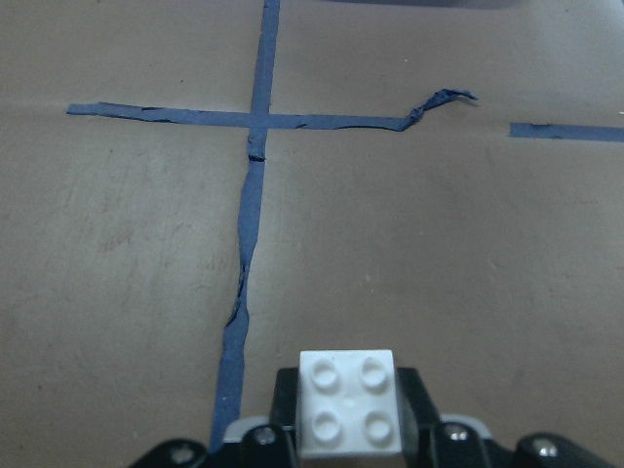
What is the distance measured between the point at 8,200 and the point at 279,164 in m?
0.130

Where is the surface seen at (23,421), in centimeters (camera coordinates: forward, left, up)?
(16.7, 11.0, -7.1)

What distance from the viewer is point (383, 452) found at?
0.440 feet

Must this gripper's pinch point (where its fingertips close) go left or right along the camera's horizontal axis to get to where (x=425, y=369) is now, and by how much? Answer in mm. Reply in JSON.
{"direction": "right", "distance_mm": 33}

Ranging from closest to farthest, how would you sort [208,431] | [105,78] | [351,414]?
[351,414] → [208,431] → [105,78]

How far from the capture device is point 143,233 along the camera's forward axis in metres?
0.207

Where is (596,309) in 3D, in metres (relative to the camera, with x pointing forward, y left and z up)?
(0.196, -0.121, -0.034)

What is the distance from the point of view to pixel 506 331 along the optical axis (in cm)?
19.0

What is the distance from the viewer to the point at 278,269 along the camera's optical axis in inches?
7.91

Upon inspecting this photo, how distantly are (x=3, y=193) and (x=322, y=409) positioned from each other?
0.185m

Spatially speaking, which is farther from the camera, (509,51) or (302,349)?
(509,51)

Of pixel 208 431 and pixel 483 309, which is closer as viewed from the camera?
pixel 208 431

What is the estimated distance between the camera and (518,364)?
0.602 ft

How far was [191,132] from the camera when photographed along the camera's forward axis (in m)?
0.237

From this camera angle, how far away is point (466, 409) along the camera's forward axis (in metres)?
0.175

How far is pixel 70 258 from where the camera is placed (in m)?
0.200

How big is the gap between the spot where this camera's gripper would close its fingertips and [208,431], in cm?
5.4

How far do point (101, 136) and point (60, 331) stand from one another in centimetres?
10.3

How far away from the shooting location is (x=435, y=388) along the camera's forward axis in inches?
7.01

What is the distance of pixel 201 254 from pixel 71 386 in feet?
0.235

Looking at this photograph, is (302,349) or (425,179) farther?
(425,179)

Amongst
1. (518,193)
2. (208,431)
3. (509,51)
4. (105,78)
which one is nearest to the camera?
(208,431)

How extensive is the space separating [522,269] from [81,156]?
0.724 ft

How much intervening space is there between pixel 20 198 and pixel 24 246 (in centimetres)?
2.7

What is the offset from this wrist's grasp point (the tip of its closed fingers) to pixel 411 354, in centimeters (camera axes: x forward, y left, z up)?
(2.5, -2.8, 1.0)

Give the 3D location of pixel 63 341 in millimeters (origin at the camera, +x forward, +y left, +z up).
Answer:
(182, 103, -45)

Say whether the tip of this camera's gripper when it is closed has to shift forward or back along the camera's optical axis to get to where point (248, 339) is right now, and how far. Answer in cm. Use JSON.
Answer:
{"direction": "forward", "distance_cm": 2.5}
